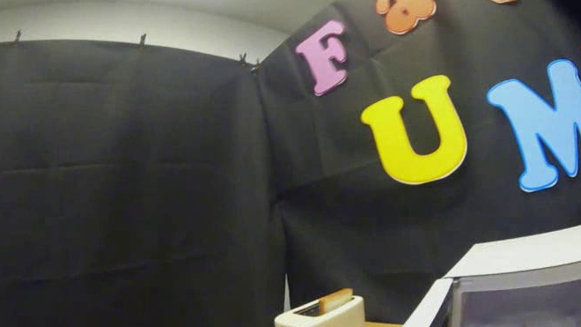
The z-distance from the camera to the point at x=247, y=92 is 126.0 centimeters.
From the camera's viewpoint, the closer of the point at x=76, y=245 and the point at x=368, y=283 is the point at x=76, y=245.
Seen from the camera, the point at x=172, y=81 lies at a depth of 104.1 centimeters.
